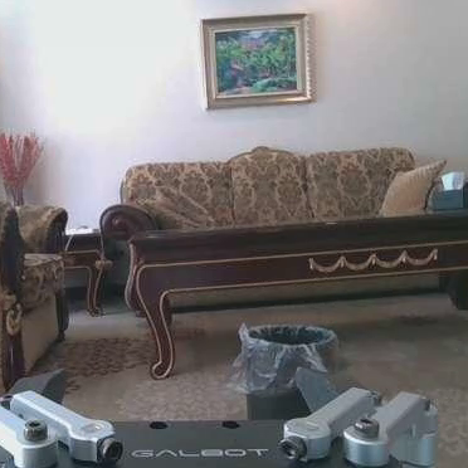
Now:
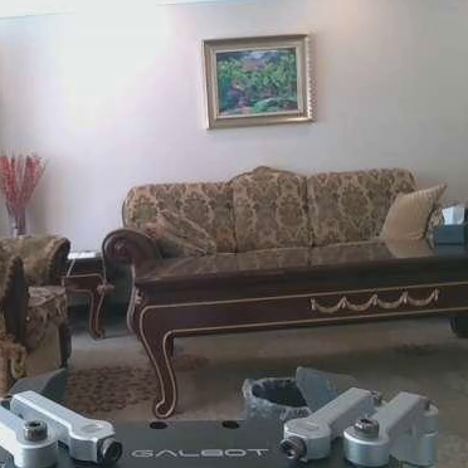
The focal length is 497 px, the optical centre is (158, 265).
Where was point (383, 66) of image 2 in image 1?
[382, 45]
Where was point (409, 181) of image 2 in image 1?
[408, 160]
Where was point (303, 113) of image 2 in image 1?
[302, 93]
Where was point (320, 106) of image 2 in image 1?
[319, 86]
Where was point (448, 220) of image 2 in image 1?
[447, 186]
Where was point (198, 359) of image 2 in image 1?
[196, 330]
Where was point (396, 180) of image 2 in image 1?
[396, 159]
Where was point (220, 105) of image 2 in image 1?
[219, 85]
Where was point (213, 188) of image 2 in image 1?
[211, 167]
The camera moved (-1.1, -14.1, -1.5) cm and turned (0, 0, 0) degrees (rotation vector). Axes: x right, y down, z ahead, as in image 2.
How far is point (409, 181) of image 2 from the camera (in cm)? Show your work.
Same point in image 1: (408, 160)
Lens distortion: small
Without the rotation = (408, 160) rotated by (0, 0, 0) degrees = (408, 160)
Shift in y = 160 − 181 = -21 px
Pixels from centre = 160 − 265 = -105 px
Depth = (focal length × move down − pixels from centre × move ahead) ÷ shift = (497 × (-14.1) − (-105) × (-1.5)) ÷ (-21) = (-7007.7 − 157.5) ÷ (-21) = -7165.2 ÷ (-21) = 341.2 cm
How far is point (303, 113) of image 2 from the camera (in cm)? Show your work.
Same point in image 1: (302, 93)
Lens distortion: small
Without the rotation = (302, 93) rotated by (0, 0, 0) degrees = (302, 93)
Shift in y = 93 − 113 = -20 px
Pixels from centre = 93 − 265 = -172 px
Depth = (focal length × move down − pixels from centre × move ahead) ÷ shift = (497 × (-14.1) − (-172) × (-1.5)) ÷ (-20) = (-7007.7 − 258) ÷ (-20) = -7265.7 ÷ (-20) = 363.3 cm
